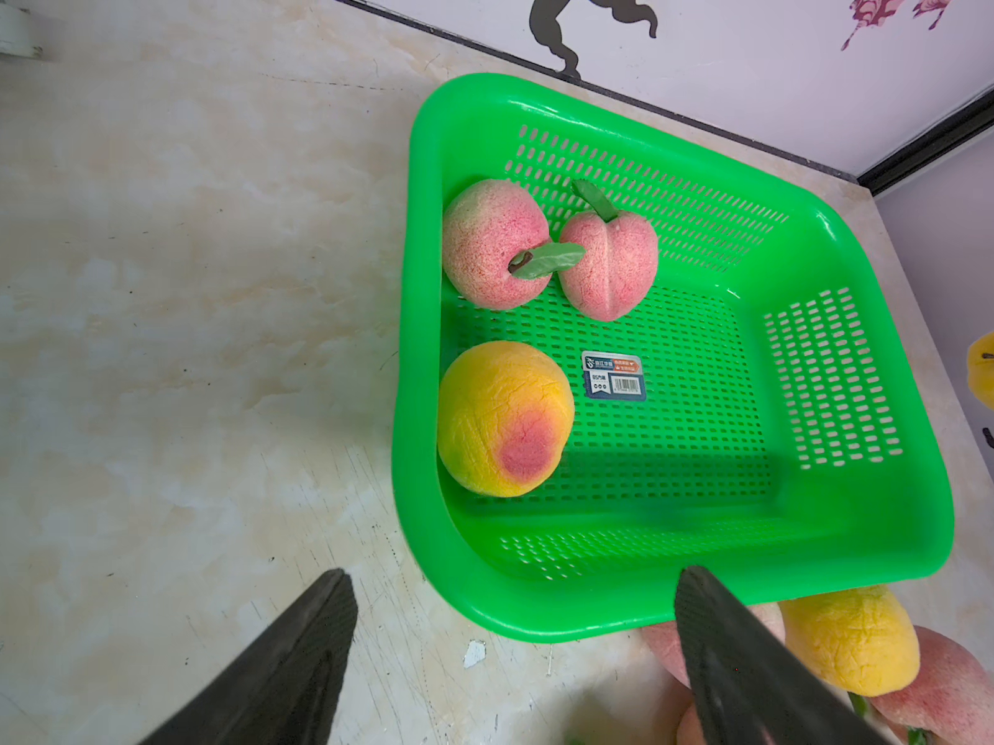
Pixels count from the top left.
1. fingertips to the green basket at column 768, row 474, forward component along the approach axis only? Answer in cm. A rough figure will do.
Around 21 cm.
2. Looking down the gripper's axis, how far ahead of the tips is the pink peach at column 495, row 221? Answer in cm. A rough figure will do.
Around 17 cm.
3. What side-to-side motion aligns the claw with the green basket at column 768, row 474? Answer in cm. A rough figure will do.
22 cm right.
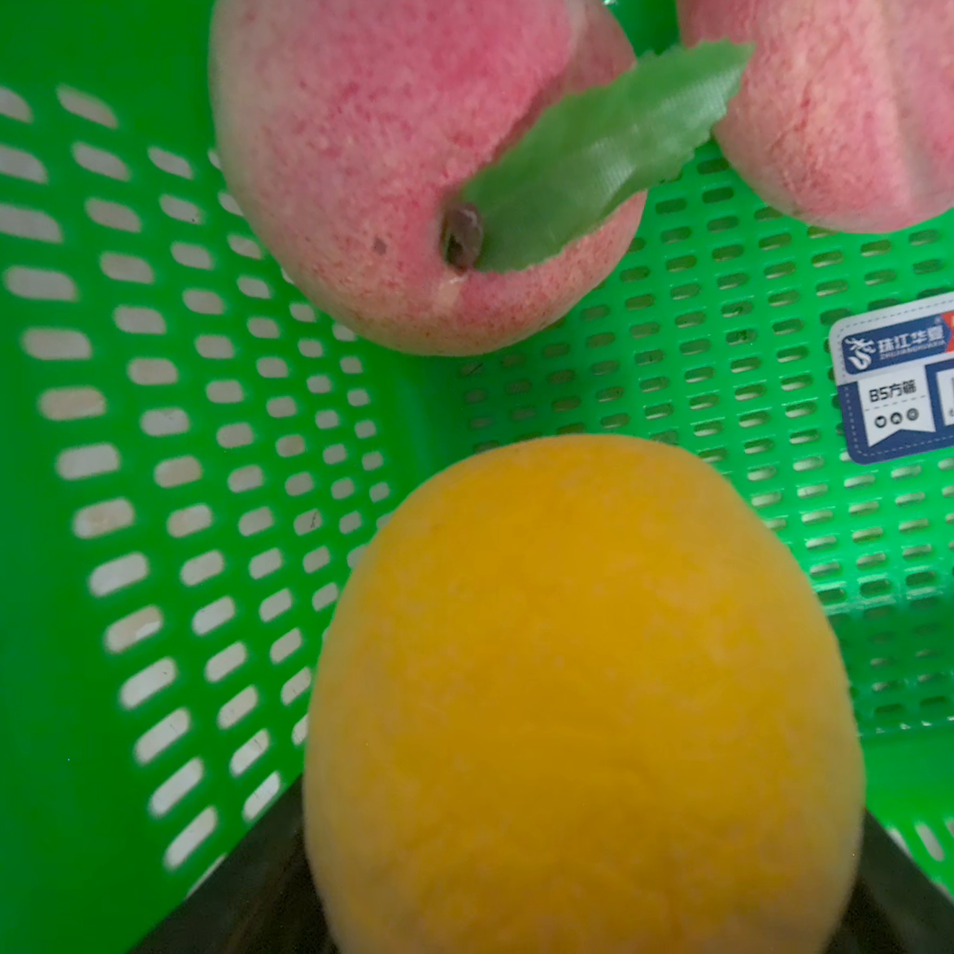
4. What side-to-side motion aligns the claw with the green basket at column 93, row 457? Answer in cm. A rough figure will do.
6 cm left.
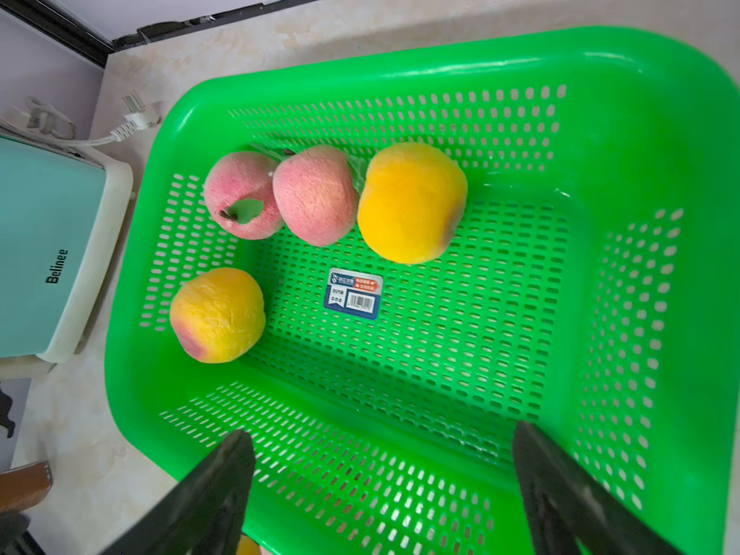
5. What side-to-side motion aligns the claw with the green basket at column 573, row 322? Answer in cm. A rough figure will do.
12 cm right.
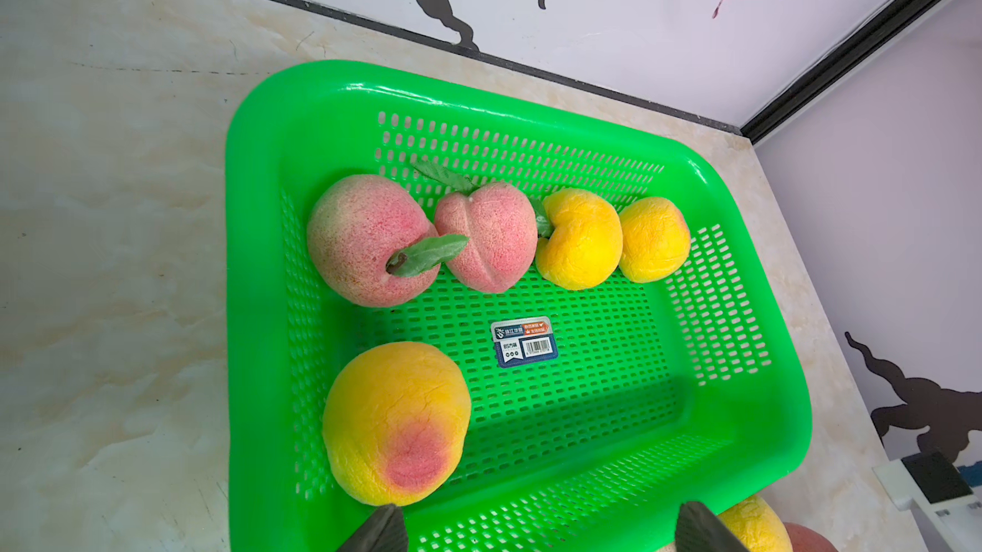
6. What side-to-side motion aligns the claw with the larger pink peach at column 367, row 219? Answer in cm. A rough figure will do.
9 cm left.
